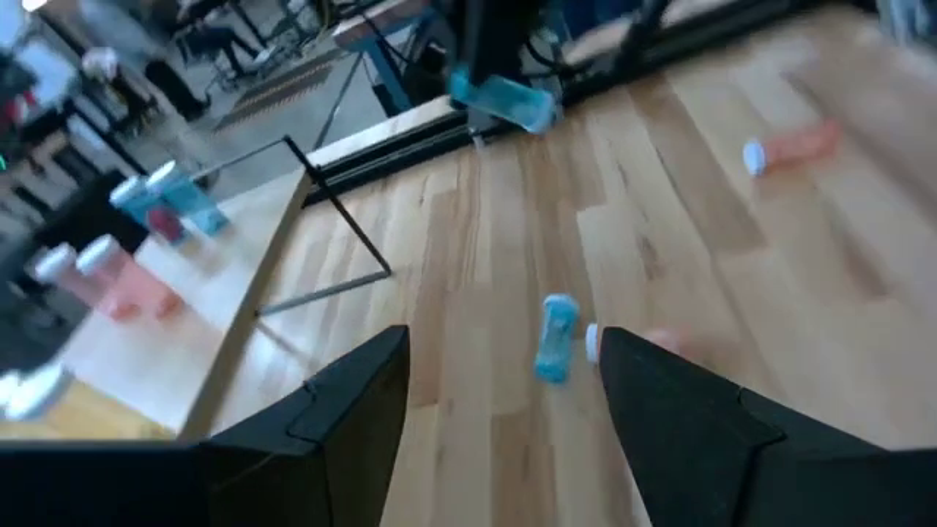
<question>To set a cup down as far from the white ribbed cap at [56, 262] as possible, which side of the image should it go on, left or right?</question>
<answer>right</answer>
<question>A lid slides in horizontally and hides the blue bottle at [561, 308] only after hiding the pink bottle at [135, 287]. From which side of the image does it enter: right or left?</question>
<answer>left</answer>
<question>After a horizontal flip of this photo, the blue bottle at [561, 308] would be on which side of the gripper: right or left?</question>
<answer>left</answer>
